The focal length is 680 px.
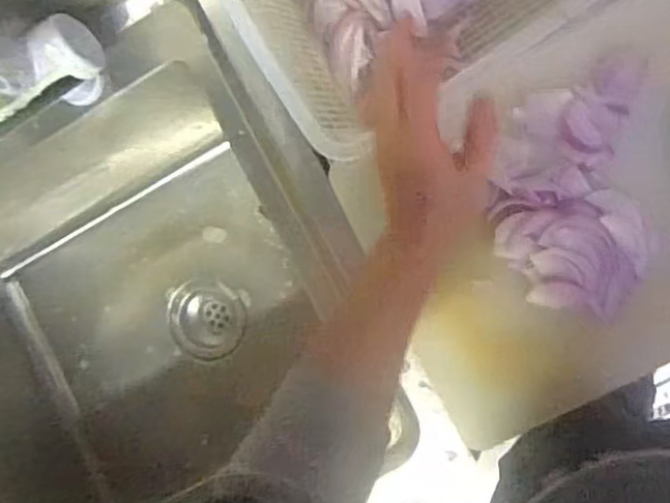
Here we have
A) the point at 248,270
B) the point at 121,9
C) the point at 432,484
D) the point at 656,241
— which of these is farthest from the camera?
the point at 248,270

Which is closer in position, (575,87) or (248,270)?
(575,87)

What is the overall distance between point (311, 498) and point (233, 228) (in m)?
0.578

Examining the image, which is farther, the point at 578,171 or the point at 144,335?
the point at 144,335

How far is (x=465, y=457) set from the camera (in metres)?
0.611

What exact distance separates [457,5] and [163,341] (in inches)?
24.61

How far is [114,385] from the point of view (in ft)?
3.292

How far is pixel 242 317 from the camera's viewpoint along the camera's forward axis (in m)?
0.961

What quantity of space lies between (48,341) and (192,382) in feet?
0.658

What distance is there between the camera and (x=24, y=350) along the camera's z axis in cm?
101.3

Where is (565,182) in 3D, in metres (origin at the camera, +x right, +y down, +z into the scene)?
(0.198, -0.059, 0.551)

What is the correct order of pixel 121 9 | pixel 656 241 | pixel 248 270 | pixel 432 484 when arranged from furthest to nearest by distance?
pixel 248 270 > pixel 121 9 > pixel 432 484 > pixel 656 241

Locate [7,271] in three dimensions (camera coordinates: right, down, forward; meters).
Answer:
(-0.426, 0.026, 1.041)

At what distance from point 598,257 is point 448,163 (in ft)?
0.545

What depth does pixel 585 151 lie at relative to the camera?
1.781ft

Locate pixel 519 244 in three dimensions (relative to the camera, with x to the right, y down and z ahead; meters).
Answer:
(0.158, -0.006, 0.557)

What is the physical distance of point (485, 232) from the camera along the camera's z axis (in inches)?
22.33

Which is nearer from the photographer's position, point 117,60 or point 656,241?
point 656,241

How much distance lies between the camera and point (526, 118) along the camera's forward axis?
56.4 centimetres

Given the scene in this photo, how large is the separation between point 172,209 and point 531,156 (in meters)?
0.581

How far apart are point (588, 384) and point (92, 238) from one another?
0.740m

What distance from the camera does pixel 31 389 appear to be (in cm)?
99.2

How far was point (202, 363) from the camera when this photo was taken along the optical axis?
1010mm
